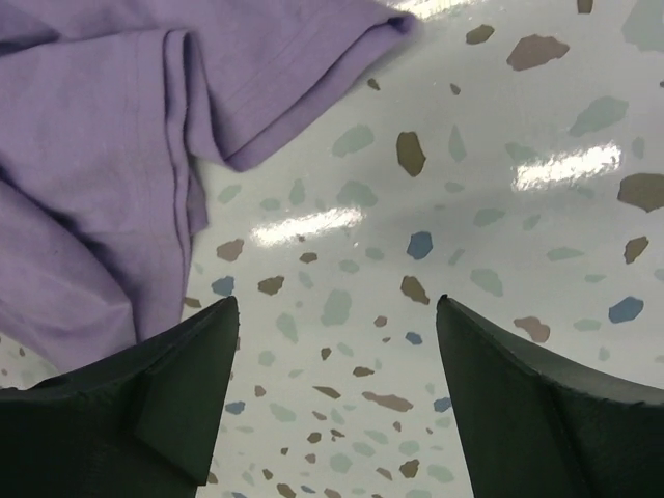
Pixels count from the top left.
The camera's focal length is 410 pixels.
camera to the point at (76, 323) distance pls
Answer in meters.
0.247 m.
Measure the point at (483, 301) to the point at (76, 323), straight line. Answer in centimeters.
23.8 cm.
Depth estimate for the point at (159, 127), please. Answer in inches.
7.3 in.
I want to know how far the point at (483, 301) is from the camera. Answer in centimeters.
20.7 cm.
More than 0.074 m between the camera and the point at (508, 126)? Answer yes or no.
Yes.
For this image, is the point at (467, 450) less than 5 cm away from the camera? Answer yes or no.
No.
